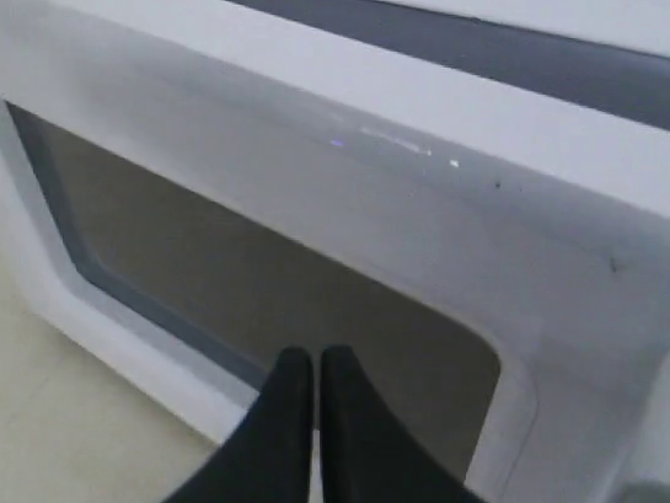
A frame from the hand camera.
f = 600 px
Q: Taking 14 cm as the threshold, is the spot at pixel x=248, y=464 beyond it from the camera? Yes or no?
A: no
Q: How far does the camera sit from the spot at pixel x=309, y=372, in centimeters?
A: 10.5 cm
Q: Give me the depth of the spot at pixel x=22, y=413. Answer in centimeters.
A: 35.8 cm
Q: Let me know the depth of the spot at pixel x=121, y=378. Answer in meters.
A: 0.375 m
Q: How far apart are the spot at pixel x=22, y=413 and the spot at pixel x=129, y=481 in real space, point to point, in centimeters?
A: 8.3 cm
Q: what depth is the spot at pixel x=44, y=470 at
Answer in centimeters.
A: 33.5 cm
